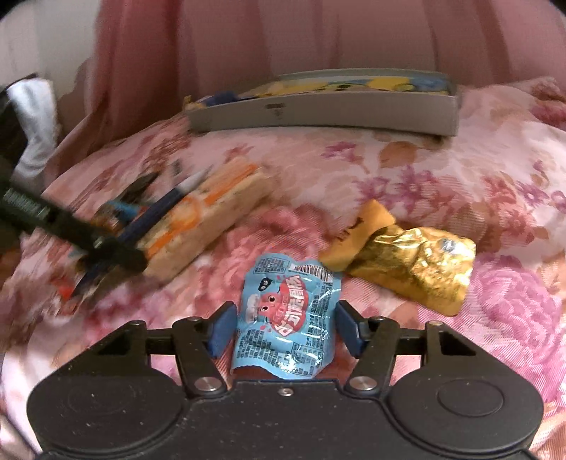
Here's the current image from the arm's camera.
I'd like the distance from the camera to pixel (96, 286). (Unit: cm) The depth is 17.4 centimetres.
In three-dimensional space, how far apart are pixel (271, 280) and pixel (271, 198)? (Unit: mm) Straight line: 95 millimetres.
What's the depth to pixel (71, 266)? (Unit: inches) Pixel (71, 266) sits about 8.2 inches away.
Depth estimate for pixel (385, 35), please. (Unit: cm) Pixel (385, 35) sits about 38.7 centimetres away.
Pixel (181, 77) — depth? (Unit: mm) Roughly 513 millimetres.
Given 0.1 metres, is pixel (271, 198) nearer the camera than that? no
